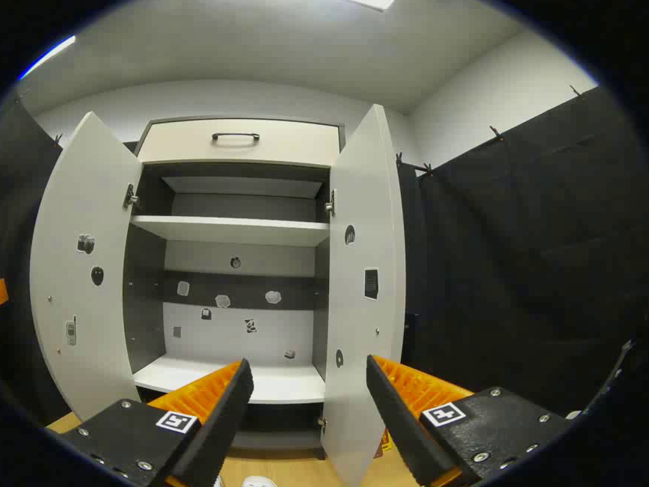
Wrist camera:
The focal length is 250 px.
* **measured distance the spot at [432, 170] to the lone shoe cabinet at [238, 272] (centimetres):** 128.8
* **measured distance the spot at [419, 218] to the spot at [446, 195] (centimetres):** 24.6
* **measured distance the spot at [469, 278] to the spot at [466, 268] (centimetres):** 6.0
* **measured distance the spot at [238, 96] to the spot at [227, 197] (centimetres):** 190.8
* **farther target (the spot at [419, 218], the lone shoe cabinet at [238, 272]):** spot at [419, 218]
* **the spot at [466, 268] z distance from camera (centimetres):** 97.8
